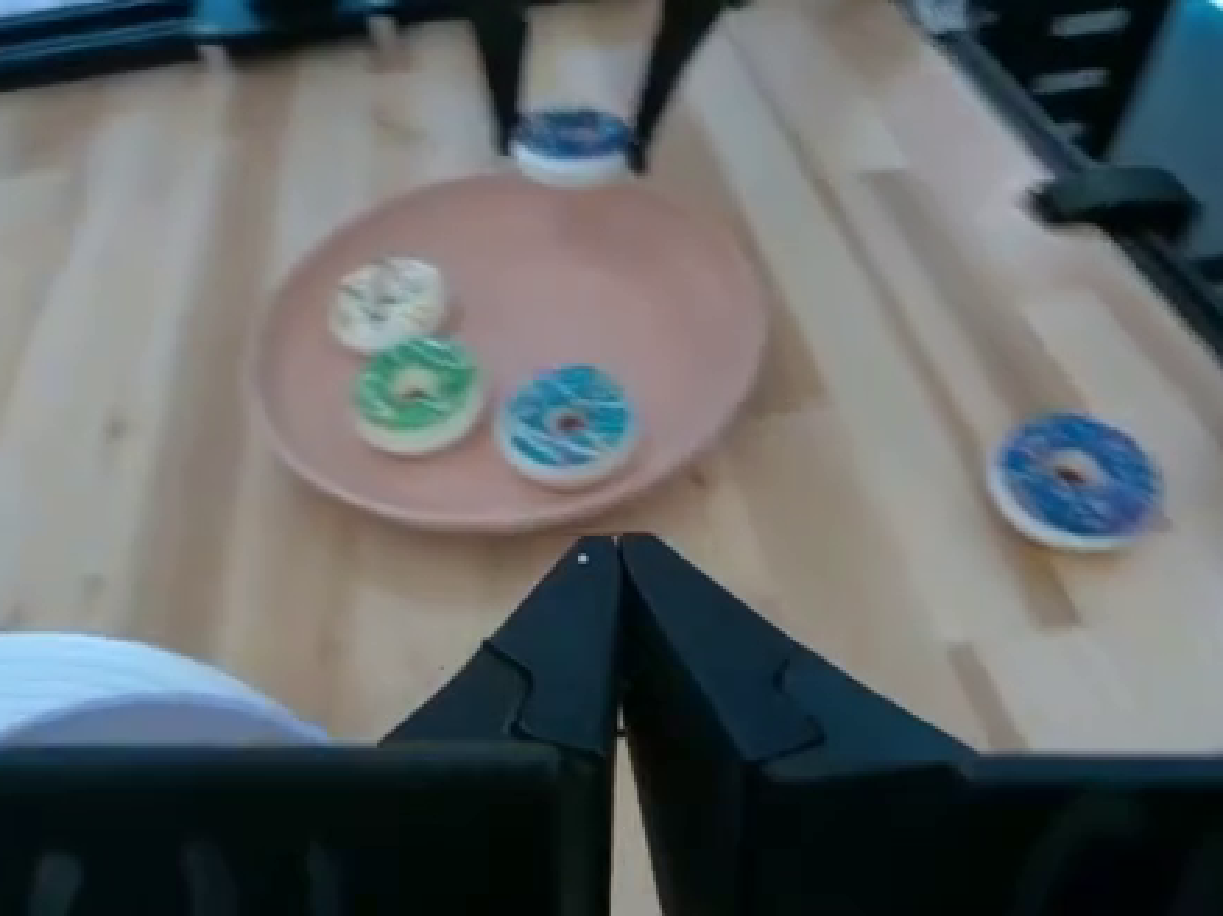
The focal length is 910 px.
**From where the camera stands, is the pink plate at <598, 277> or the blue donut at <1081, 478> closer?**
the blue donut

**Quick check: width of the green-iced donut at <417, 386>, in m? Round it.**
0.05 m

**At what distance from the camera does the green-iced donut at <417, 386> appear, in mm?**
334 mm

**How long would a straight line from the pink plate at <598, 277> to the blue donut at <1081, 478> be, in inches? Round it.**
8 in

